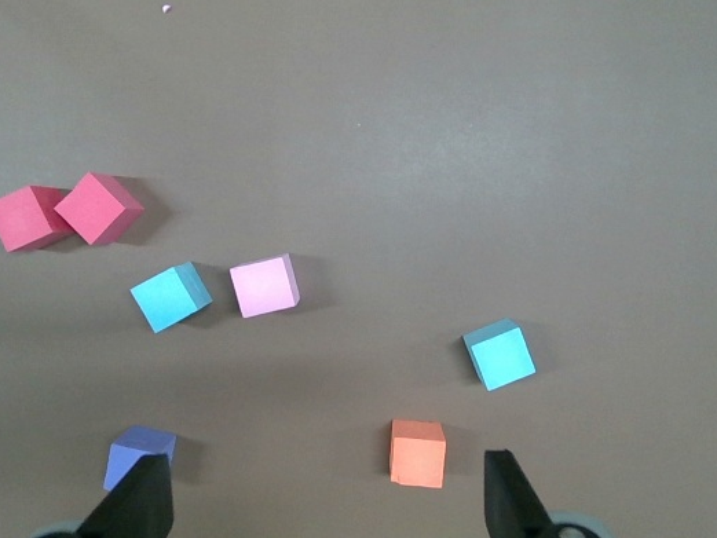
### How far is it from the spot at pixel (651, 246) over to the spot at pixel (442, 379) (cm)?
Approximately 31.0 centimetres.

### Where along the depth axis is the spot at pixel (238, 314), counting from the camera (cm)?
It's roughly 68.0 centimetres from the lens.

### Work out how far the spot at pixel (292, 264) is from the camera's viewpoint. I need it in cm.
Maybe 67.0 centimetres.

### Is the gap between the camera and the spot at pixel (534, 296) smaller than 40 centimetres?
Nope

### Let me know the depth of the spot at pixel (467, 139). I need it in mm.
I'd say 650 millimetres.

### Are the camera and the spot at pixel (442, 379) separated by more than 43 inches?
Nope

